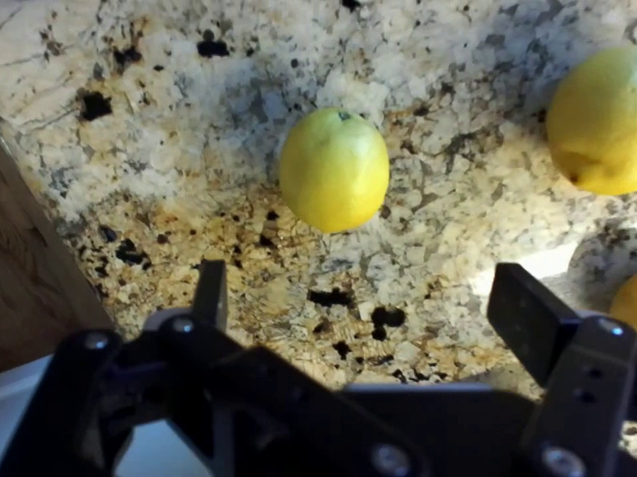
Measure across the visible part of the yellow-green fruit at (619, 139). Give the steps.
True size ≈ 6.7 cm
Edges: (619, 48), (619, 194)
Size in the image = 194 - 48 = 146 px
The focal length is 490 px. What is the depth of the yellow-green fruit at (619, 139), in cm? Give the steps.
Distance from the camera = focal length · true size / size in the image = 490 · 6.7 / 146 = 22.5 cm
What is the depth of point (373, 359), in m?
0.341
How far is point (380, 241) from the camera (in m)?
0.306
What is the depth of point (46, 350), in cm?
153.4
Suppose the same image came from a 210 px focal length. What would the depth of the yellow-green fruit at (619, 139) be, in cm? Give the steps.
Distance from the camera = focal length · true size / size in the image = 210 · 6.7 / 146 = 9.6 cm
